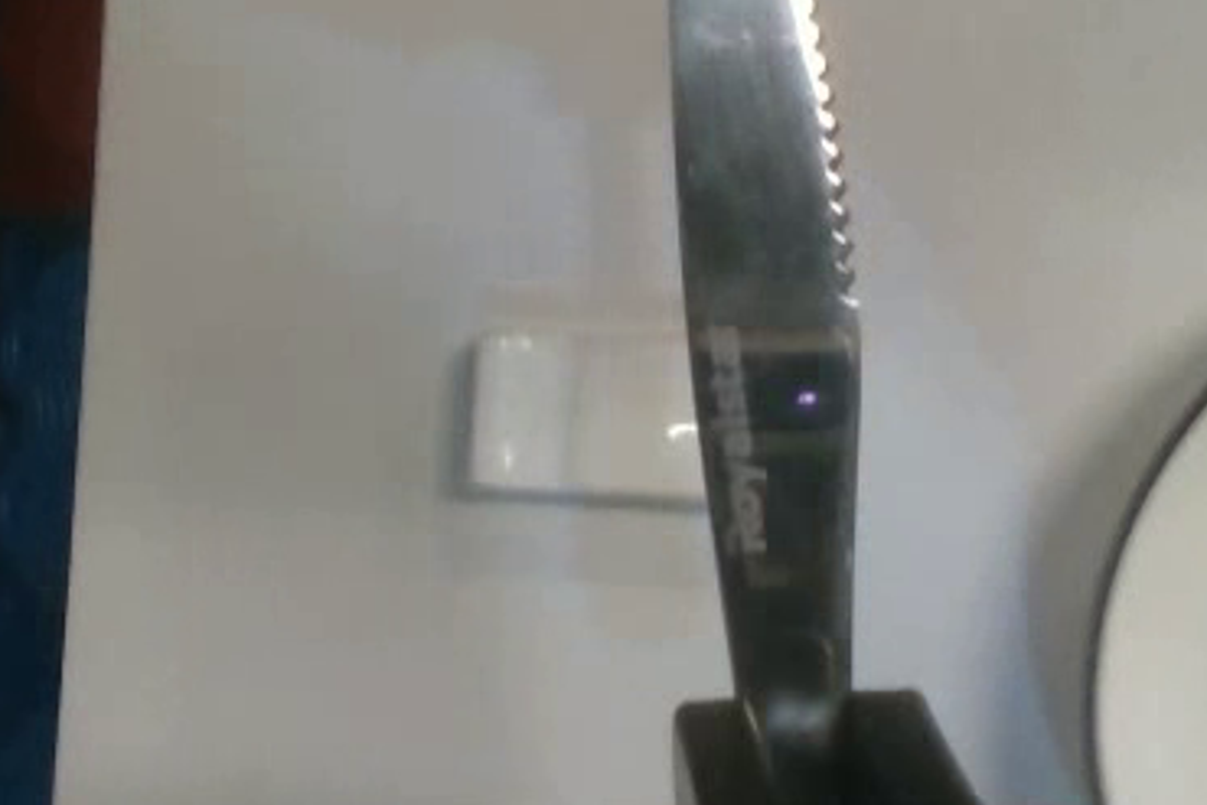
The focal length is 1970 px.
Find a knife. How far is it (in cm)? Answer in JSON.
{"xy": [761, 190], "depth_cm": 17.3}
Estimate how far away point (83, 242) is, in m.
0.629
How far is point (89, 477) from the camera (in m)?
0.416
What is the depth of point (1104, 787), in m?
0.356
